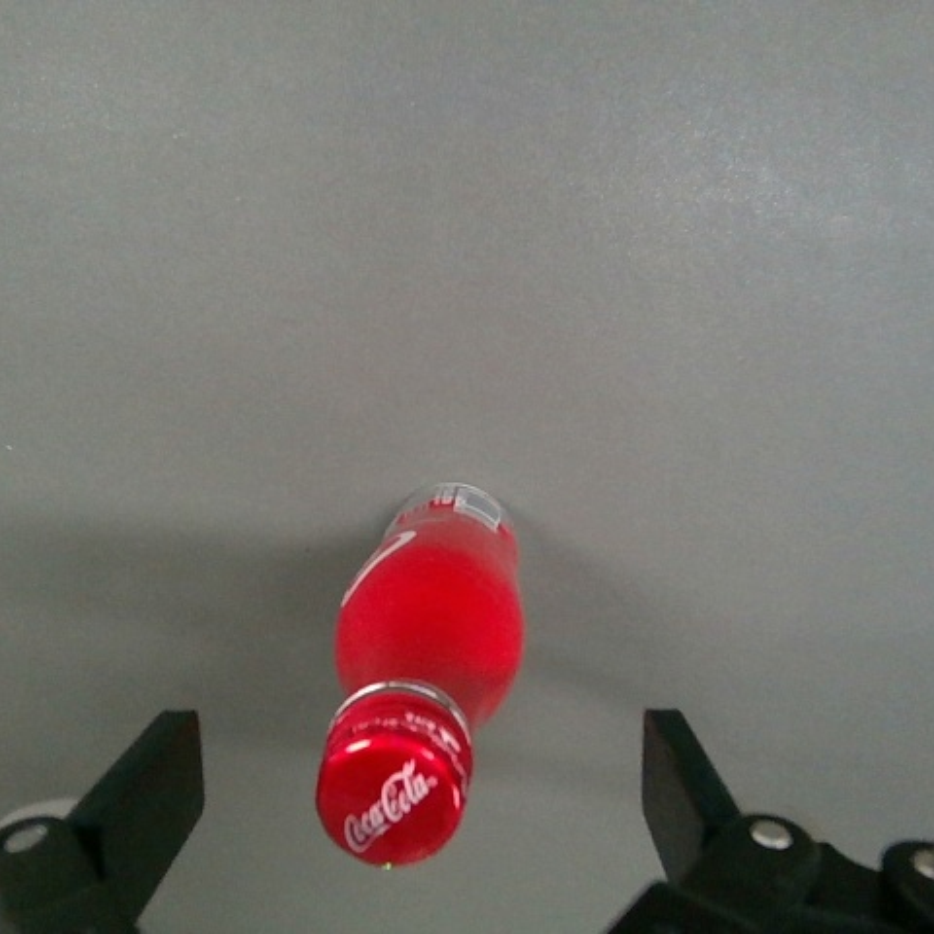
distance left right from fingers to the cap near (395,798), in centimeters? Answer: left 0.1
